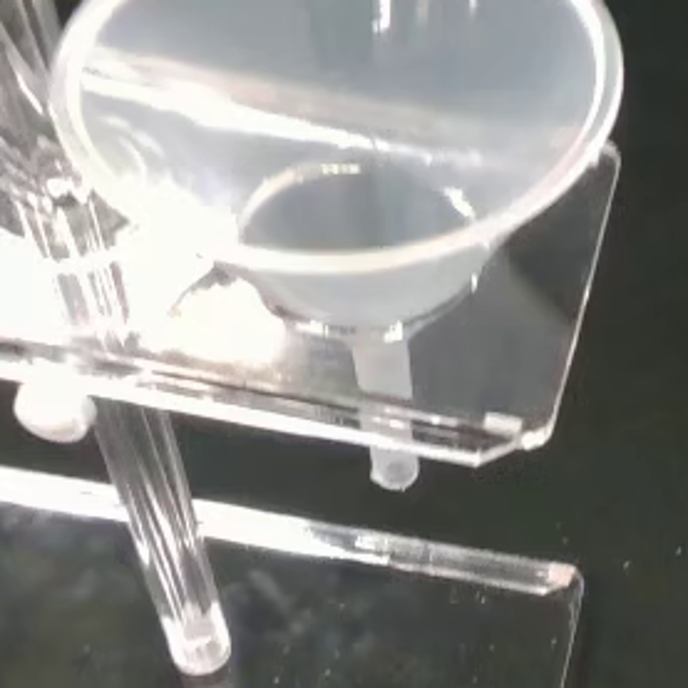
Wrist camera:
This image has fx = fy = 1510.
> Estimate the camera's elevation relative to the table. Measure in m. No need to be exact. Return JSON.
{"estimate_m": 0.37}
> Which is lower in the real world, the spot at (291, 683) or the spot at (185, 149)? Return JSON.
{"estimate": "spot at (291, 683)"}
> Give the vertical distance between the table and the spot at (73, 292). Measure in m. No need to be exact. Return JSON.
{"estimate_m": 0.18}
